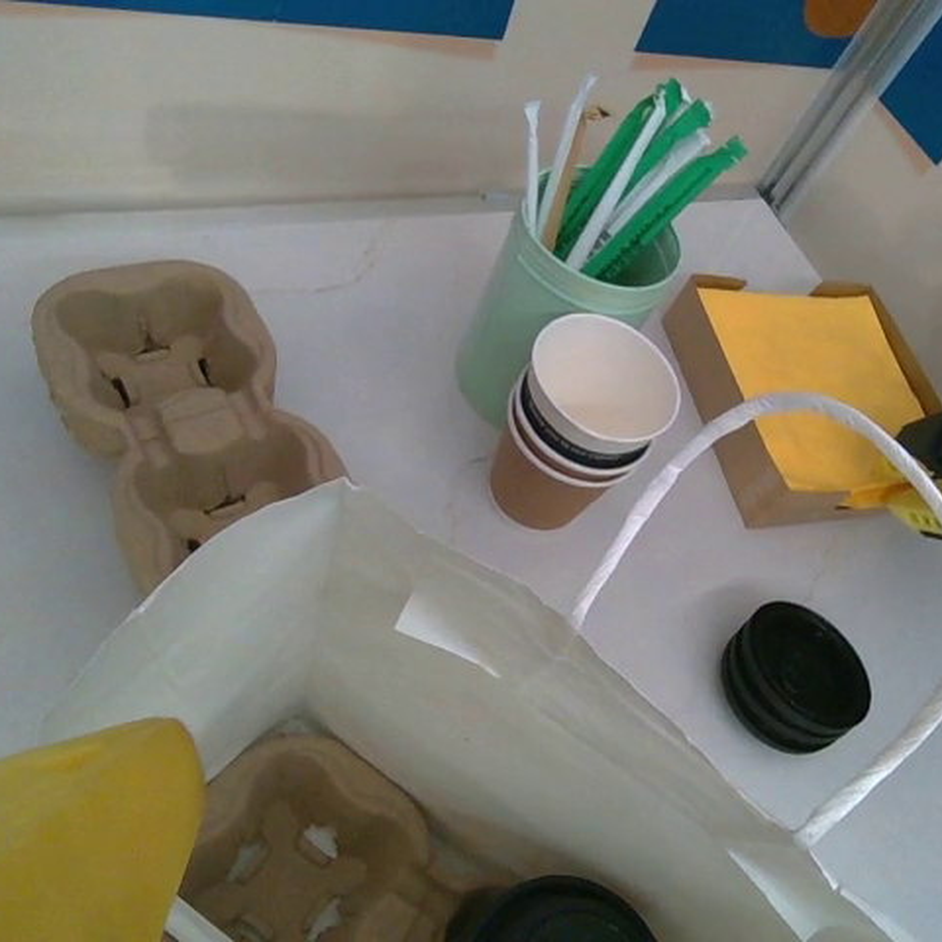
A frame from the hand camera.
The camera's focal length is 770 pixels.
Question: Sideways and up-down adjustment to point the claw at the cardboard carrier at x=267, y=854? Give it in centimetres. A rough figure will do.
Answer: left 15 cm, then down 25 cm

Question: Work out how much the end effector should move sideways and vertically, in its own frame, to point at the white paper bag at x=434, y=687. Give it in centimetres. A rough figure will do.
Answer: left 5 cm, then down 11 cm

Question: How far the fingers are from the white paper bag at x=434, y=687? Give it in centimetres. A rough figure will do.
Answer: 18 cm

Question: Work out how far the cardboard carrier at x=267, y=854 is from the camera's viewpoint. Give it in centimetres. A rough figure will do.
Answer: 36 cm

